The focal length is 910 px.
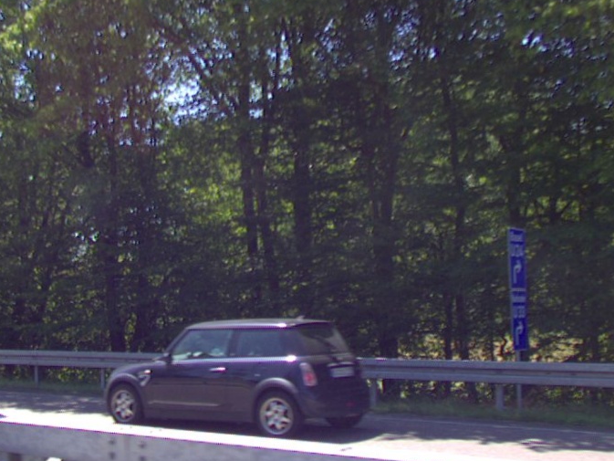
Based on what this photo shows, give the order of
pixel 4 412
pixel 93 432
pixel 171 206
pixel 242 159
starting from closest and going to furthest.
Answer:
1. pixel 93 432
2. pixel 4 412
3. pixel 242 159
4. pixel 171 206

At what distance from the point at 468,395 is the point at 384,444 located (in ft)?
5.42

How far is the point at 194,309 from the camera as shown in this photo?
20.5m

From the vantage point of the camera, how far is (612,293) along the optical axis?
1569 cm

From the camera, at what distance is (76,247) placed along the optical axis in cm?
2277

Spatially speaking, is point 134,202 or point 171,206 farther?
point 171,206

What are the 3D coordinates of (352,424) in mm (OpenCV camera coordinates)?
(487, 2049, 10007)

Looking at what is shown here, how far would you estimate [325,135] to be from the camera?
1808 cm

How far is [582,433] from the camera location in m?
11.6

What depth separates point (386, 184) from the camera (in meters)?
20.5

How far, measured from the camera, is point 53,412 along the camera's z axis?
14.4m

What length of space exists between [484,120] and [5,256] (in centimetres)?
1484

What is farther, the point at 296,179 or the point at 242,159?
the point at 296,179

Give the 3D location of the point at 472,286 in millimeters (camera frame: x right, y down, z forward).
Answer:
(2754, 956, 16161)

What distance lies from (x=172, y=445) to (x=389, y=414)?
2.52m

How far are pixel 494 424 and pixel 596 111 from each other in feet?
27.1

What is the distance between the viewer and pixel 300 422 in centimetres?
1044

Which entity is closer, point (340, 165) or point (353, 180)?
point (353, 180)

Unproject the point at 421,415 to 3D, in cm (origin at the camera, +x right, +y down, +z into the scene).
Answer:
(117, 188, 964)

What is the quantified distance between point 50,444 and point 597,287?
30.5ft

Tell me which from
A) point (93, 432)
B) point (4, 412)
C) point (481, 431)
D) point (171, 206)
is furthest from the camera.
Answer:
point (171, 206)

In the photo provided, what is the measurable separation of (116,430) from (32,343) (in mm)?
15119

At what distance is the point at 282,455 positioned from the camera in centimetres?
953
